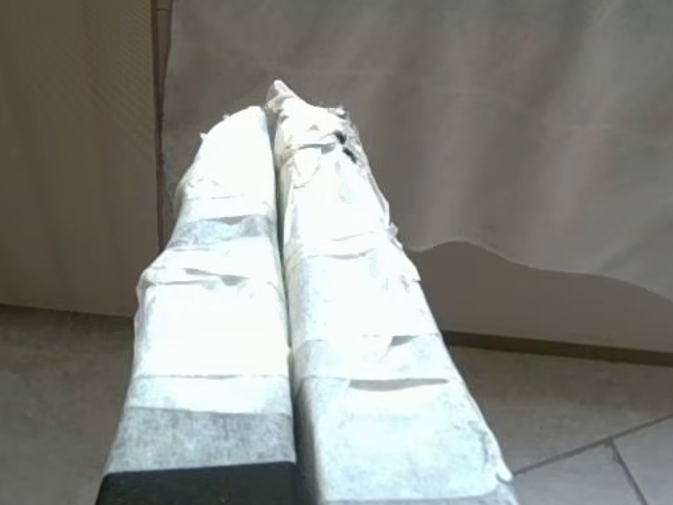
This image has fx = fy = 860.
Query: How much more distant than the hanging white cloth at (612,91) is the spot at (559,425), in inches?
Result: Relative to the hanging white cloth at (612,91), the spot at (559,425) is further back by 12.6 in.
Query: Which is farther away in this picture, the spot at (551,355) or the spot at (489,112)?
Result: Between the spot at (551,355) and the spot at (489,112), the object deeper in the scene is the spot at (551,355).
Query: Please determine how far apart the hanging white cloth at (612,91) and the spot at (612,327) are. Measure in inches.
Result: The 3D distance between the hanging white cloth at (612,91) and the spot at (612,327) comes to 12.2 in.
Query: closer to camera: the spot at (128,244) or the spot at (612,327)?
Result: When the spot at (128,244) and the spot at (612,327) are compared by distance to the camera, the closer is the spot at (128,244).
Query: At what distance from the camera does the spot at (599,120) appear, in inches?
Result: The spot at (599,120) appears at a camera distance of 17.4 in.
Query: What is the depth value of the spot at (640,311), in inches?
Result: In this image, the depth of the spot at (640,311) is roughly 26.1 in.
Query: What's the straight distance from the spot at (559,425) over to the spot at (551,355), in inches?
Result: Between the spot at (559,425) and the spot at (551,355), the distance is 2.4 in.
